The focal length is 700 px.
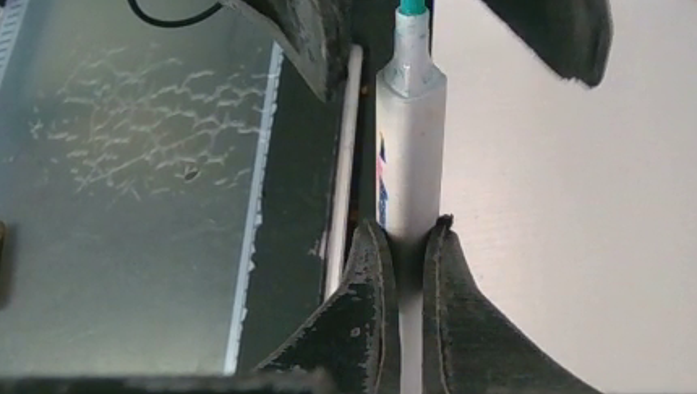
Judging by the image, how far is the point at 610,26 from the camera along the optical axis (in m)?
0.124

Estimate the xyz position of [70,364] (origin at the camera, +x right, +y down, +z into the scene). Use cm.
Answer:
(-19.9, 12.0, 53.5)

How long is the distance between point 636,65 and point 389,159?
12.82 inches

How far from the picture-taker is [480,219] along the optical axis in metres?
0.414

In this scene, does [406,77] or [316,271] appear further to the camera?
[316,271]

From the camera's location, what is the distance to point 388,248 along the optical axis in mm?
129

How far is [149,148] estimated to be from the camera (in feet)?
1.898

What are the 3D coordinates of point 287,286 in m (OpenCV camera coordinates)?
(-0.037, 0.057, 0.462)

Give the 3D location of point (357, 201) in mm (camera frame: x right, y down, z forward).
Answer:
(8, 3, 464)

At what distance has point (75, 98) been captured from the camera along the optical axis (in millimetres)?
657

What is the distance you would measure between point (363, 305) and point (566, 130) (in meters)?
0.335

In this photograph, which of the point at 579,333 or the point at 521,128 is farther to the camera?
the point at 521,128

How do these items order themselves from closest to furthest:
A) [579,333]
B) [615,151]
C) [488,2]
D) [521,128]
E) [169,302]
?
[488,2]
[579,333]
[615,151]
[521,128]
[169,302]

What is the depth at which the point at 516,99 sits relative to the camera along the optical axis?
43.1 centimetres

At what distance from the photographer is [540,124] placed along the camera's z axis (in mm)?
417

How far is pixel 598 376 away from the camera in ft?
1.145

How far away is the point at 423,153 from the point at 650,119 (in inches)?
12.01

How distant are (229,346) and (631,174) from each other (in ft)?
0.899

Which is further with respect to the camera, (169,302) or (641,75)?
(169,302)

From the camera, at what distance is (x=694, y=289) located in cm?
34.0

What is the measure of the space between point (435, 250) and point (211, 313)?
37.9 centimetres

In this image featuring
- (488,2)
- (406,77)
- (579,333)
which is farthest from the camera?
(579,333)

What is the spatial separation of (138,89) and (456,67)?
29.3cm
